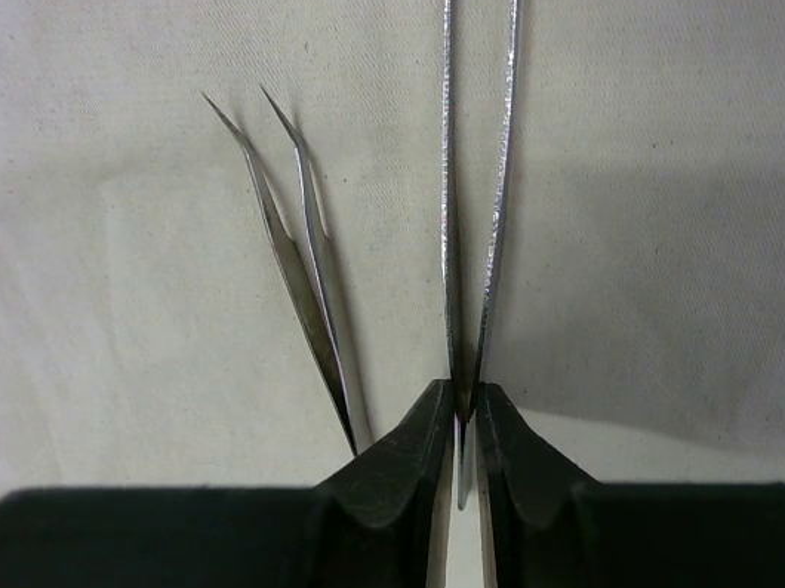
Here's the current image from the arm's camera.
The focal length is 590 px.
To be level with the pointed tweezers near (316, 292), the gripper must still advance 2cm.
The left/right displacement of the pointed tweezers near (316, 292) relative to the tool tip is 4cm left.
